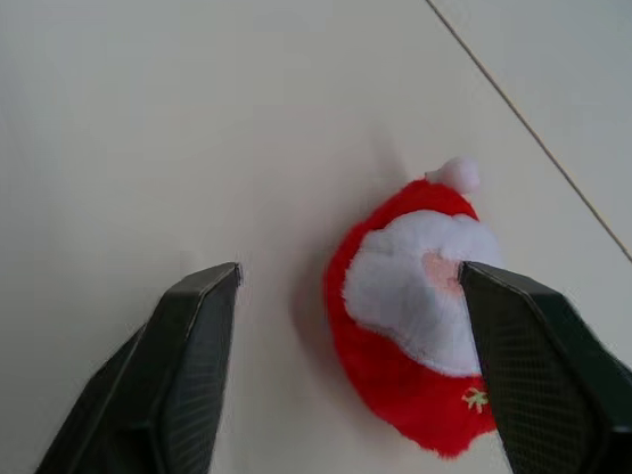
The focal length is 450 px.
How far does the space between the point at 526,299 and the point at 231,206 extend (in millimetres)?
86

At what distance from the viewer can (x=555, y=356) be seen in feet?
0.21

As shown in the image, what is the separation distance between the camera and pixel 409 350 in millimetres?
116

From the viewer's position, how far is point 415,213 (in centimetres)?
12.7

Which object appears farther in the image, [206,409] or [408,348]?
[408,348]

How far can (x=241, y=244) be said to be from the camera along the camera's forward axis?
130 millimetres

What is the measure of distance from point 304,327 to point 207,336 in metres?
0.06

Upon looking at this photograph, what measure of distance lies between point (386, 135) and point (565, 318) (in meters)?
0.12

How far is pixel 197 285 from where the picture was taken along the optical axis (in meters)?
0.08

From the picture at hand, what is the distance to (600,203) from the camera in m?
0.24

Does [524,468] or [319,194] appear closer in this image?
[524,468]

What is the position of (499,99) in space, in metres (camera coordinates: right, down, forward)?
(0.092, -0.069, 0.222)

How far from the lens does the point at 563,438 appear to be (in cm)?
6.3

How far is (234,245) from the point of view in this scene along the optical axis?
128 mm

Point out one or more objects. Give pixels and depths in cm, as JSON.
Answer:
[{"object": "red-and-white plush toy", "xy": [410, 312], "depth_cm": 11.5}]

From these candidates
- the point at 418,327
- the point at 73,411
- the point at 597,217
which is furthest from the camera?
the point at 597,217

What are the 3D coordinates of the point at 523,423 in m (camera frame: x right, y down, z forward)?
(0.034, 0.030, 0.073)

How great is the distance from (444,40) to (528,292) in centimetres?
17.6
